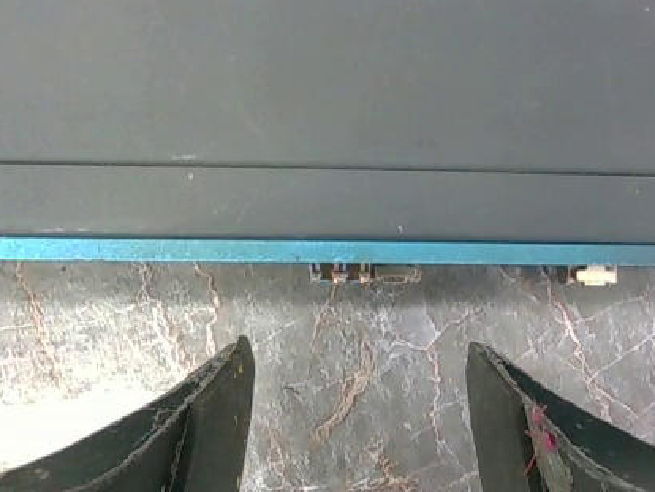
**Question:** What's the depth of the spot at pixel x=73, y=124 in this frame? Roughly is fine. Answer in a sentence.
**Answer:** The camera's distance to the spot at pixel x=73, y=124 comes out to 137 millimeters.

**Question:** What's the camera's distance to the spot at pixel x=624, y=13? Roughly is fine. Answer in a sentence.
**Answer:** The spot at pixel x=624, y=13 is at a depth of 141 millimeters.

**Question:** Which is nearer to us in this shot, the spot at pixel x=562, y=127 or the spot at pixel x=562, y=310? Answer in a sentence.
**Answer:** Depth-wise, of the spot at pixel x=562, y=127 and the spot at pixel x=562, y=310, the nearer is the spot at pixel x=562, y=127.

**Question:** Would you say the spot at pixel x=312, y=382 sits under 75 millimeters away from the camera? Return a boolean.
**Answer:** false

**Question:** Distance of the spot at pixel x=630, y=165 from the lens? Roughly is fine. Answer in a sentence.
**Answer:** The spot at pixel x=630, y=165 appears at a camera distance of 139 millimeters.

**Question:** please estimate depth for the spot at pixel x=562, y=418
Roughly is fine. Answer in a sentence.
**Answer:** The scene depth at the spot at pixel x=562, y=418 is 96 millimeters.

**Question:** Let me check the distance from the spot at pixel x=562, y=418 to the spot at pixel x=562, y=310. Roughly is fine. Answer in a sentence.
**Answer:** Between the spot at pixel x=562, y=418 and the spot at pixel x=562, y=310, the distance is 90 millimeters.

